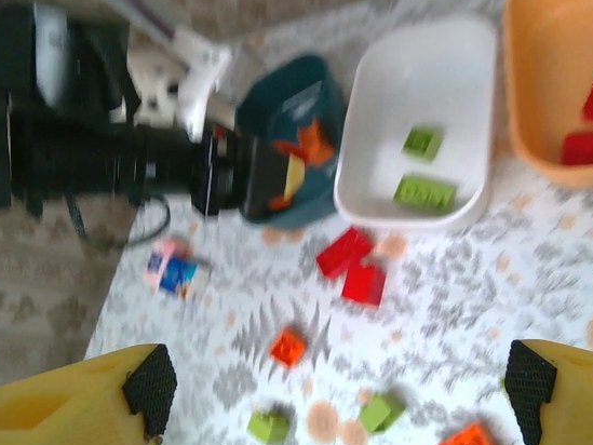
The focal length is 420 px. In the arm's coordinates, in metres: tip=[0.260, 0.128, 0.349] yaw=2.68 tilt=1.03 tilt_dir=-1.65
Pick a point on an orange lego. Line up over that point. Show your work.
Orange lego: pixel (473, 444)
Going straight down, the gripper lands at: (553, 399)
Error right in the picture: about -0.065 m
Error up in the picture: about -0.033 m
Picture right, in the arm's axes = (cos(yaw), sin(yaw)) = (cos(2.68), sin(2.68)) = (-0.895, 0.445)
Picture up, in the arm's axes = (-sin(yaw), cos(yaw)) = (-0.445, -0.895)
Move = error right * picture right + error up * picture up = -0.065 * (-0.895, 0.445) + (-0.033) * (-0.445, -0.895) = (0.073, 0.001) m
Goal = tip + move = (0.260, 0.128) + (0.073, 0.001) = (0.333, 0.129) m
Length of the move = sqrt(0.073^2 + 0.001^2) = 0.073 m
Lined up before the move (within 0.02 m)? 0.073 >= 0.02, so no
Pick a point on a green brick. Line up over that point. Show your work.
Green brick: pixel (417, 192)
Going straight down, the gripper lands at: (553, 399)
Error right in the picture: about -0.089 m
Error up in the picture: about 0.213 m
Picture right, in the arm's axes = (cos(yaw), sin(yaw)) = (cos(2.68), sin(2.68)) = (-0.895, 0.445)
Picture up, in the arm's axes = (-sin(yaw), cos(yaw)) = (-0.445, -0.895)
Move = error right * picture right + error up * picture up = -0.089 * (-0.895, 0.445) + 0.213 * (-0.445, -0.895) = (-0.015, -0.230) m
Goal = tip + move = (0.260, 0.128) + (-0.015, -0.230) = (0.245, -0.102) m
Length of the move = sqrt((-0.015)^2 + (-0.230)^2) = 0.230 m
Lined up before the move (within 0.02 m)? 0.230 >= 0.02, so no
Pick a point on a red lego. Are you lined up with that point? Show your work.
Red lego: pixel (352, 246)
Going straight down, the gripper lands at: (553, 399)
Error right in the picture: about -0.171 m
Error up in the picture: about 0.164 m
Picture right, in the arm's axes = (cos(yaw), sin(yaw)) = (cos(2.68), sin(2.68)) = (-0.895, 0.445)
Picture up, in the arm's axes = (-sin(yaw), cos(yaw)) = (-0.445, -0.895)
Move = error right * picture right + error up * picture up = -0.171 * (-0.895, 0.445) + 0.164 * (-0.445, -0.895) = (0.080, -0.223) m
Goal = tip + move = (0.260, 0.128) + (0.080, -0.223) = (0.340, -0.095) m
Length of the move = sqrt(0.080^2 + (-0.223)^2) = 0.237 m
Lined up (within 0.02 m)? 0.237 >= 0.02, so no
